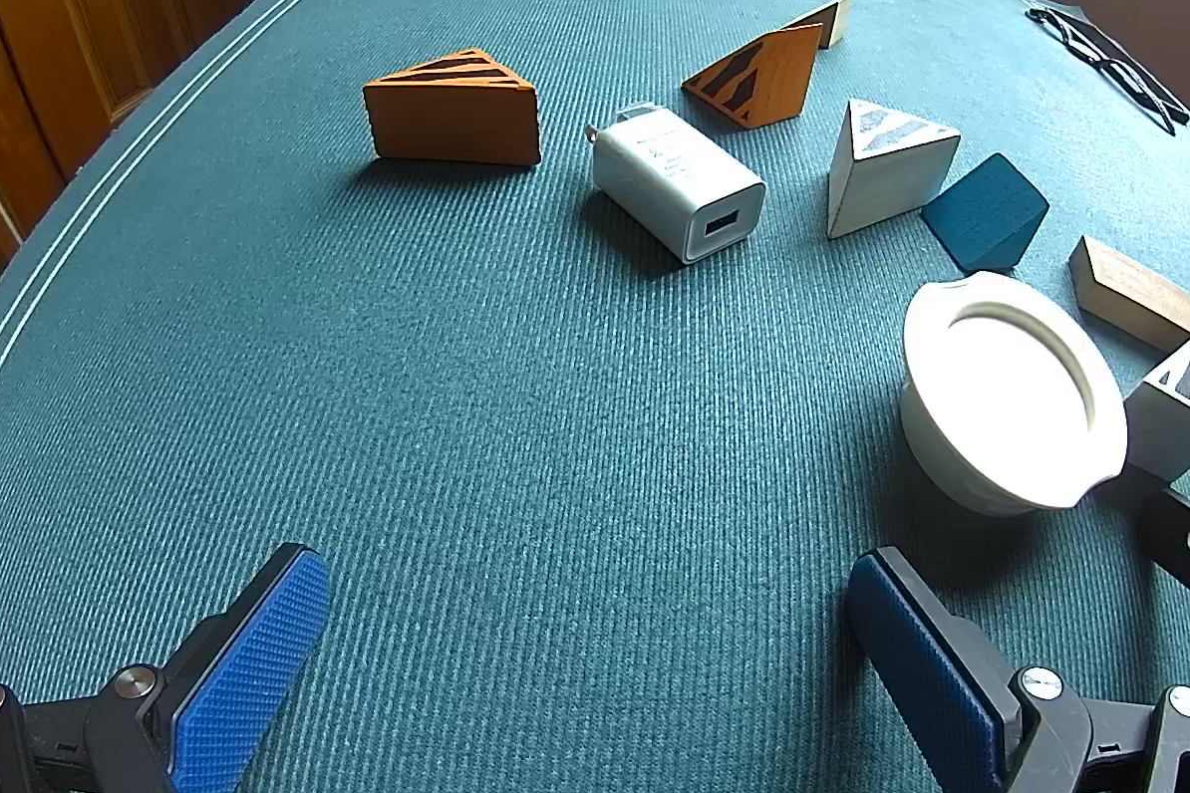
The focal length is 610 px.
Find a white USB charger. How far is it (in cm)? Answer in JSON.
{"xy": [654, 164], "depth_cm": 15.6}
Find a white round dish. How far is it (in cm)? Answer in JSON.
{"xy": [1014, 420], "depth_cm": 11.0}
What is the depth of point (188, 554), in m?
0.111
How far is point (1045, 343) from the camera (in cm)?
12.3
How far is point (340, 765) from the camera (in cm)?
8.8
